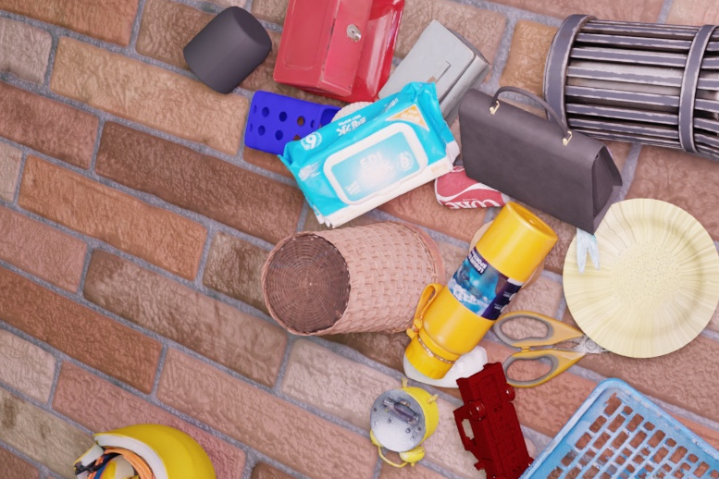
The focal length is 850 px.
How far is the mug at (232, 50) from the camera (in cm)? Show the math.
Edges: (257, 19), (197, 78)
Real size across the view ≈ 11.8 cm
Apparent size = √((257 − 197)² + (78 − 19)²) = 84 px
Distance from the camera = focal length × real size ÷ apparent size = 850 × 11.8 ÷ 84 = 119.4 cm
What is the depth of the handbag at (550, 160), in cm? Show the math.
Edges: (458, 106), (621, 185)
Real size across the view ≈ 19.7 cm
Apparent size = √((621 − 458)² + (185 − 106)²) = 181 px
Distance from the camera = focal length × real size ÷ apparent size = 850 × 19.7 ÷ 181 = 92.5 cm
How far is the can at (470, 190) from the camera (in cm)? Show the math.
Edges: (449, 171), (501, 207)
Real size across the view ≈ 8.0 cm
Apparent size = √((501 − 449)² + (207 − 171)²) = 63 px
Distance from the camera = focal length × real size ÷ apparent size = 850 × 8.0 ÷ 63 = 107.9 cm
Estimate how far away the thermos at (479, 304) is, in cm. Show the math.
Edges: (531, 211), (409, 377)
Real size across the view ≈ 25.2 cm
Apparent size = √((531 − 409)² + (377 − 211)²) = 206 px
Distance from the camera = focal length × real size ÷ apparent size = 850 × 25.2 ÷ 206 = 104.0 cm
